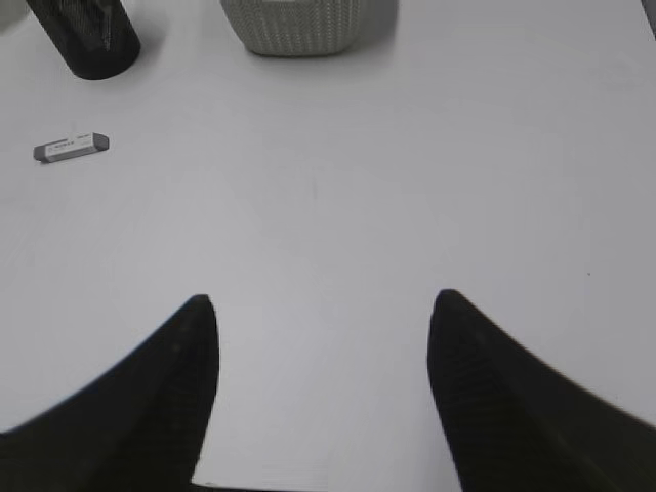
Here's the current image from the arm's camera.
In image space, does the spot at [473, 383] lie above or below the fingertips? below
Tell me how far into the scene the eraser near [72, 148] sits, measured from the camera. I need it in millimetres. 458mm
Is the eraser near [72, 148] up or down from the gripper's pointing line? down
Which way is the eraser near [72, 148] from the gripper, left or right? left
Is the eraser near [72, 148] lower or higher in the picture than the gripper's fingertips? higher
